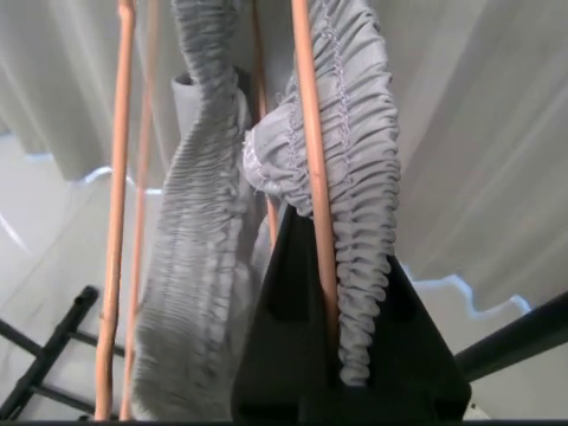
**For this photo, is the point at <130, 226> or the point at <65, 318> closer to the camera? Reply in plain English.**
Comparing how far the point at <130, 226> and the point at <65, 318> are from the camera, the nearer is the point at <65, 318>.

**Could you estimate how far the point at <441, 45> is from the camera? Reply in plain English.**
The point at <441, 45> lies at roughly 0.659 meters from the camera.

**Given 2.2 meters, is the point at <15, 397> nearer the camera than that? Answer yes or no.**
yes

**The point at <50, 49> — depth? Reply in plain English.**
Seen from the camera, the point at <50, 49> lies at a depth of 0.964 meters.

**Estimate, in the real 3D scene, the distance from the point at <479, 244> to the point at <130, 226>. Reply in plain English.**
The segment joining the point at <479, 244> and the point at <130, 226> has a length of 1.063 meters.

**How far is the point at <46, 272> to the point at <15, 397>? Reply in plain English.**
The straight-line distance between the point at <46, 272> and the point at <15, 397> is 0.342 meters.

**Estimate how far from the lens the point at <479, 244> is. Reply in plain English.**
The point at <479, 244> lies at roughly 1.042 meters from the camera.

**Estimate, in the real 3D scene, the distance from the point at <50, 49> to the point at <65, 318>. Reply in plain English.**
The real-world distance between the point at <50, 49> and the point at <65, 318> is approximately 0.701 meters.

